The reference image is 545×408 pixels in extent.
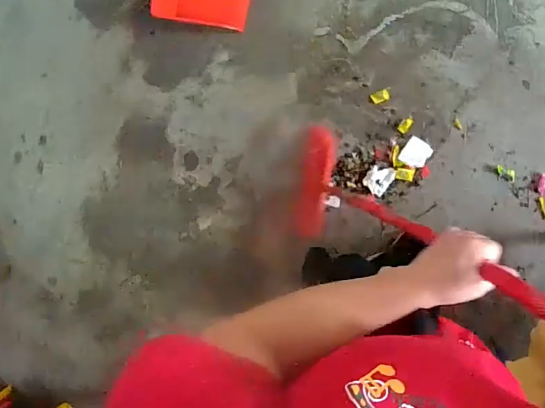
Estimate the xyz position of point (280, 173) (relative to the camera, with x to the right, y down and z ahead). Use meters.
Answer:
(0.024, -0.091, 1.265)

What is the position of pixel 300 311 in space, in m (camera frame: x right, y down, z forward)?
(0.027, 0.104, 0.399)

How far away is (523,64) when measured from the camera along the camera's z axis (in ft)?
3.406

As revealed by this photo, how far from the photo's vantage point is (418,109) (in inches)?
45.11

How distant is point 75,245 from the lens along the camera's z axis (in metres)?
1.485

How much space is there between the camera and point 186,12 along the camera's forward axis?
3.980ft

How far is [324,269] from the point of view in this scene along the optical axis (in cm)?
129.2

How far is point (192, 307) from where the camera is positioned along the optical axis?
1.384m

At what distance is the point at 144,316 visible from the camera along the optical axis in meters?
1.441

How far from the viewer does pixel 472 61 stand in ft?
3.510

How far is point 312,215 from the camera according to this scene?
1.255 m

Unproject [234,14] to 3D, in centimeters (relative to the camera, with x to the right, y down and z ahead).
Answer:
(-11.9, -59.7, 122.3)
